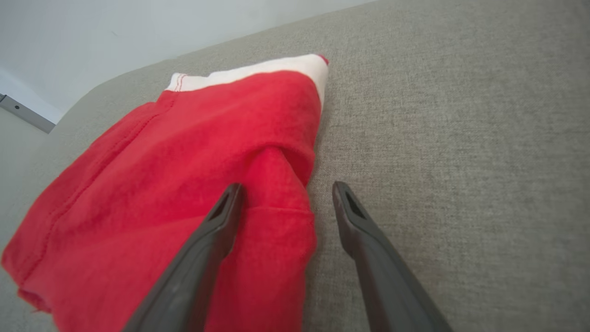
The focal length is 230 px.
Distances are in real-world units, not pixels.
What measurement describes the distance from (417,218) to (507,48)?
4.16 inches

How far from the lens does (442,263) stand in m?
0.07

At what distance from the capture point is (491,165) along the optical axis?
0.08 m

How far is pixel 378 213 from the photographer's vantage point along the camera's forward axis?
89 mm

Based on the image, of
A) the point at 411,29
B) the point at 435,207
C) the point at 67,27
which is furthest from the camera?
the point at 67,27

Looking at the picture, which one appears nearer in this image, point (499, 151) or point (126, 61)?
point (499, 151)

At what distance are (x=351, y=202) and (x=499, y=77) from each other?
93 millimetres

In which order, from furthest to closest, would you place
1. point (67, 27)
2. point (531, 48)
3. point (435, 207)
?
1. point (67, 27)
2. point (531, 48)
3. point (435, 207)

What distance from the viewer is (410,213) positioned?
0.08 m

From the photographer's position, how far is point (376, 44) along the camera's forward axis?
15.2cm

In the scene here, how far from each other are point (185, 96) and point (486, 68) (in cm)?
17.3

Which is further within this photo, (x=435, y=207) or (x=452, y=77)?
(x=452, y=77)

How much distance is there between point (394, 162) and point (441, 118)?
30mm

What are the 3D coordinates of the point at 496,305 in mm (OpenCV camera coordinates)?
(57, 40, 62)

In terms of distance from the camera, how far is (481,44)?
11.9 centimetres

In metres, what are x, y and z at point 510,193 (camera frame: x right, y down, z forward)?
(0.073, 0.010, 0.075)

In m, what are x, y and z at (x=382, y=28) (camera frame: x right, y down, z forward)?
(0.062, -0.096, 0.161)

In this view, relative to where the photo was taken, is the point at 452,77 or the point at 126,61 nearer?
the point at 452,77

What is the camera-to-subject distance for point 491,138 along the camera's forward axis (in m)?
0.09

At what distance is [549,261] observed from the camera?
6.3 cm

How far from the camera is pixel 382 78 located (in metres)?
0.13

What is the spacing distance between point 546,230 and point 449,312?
1.59 inches

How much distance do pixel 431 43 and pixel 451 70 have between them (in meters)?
0.03
